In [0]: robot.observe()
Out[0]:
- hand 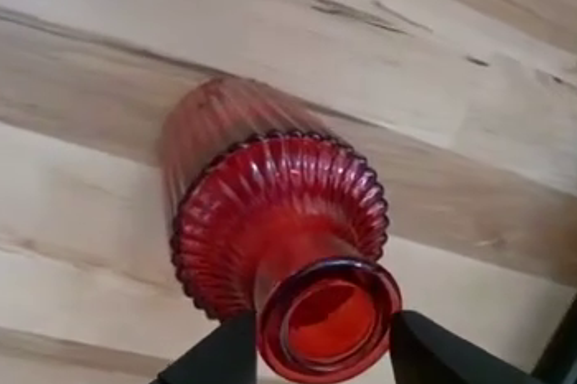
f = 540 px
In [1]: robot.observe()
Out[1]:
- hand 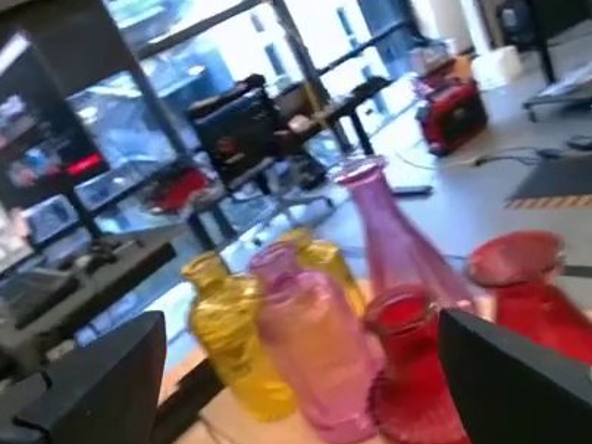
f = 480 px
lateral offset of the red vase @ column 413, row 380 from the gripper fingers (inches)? Right: 2 inches
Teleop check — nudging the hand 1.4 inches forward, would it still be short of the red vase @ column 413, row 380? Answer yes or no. Yes
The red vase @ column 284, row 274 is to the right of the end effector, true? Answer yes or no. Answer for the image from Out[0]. No
